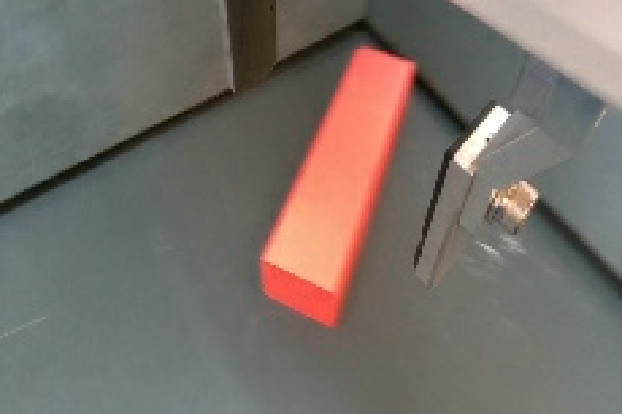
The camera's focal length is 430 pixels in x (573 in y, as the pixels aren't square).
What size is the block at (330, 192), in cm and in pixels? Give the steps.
Physical size ≈ 15.1 cm
Edges: (294, 306), (376, 51)
Size in pixels = √((376 − 294)² + (306 − 51)²) = 268 px
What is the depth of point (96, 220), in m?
0.26
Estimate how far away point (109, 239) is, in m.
0.25
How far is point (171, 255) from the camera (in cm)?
24.3
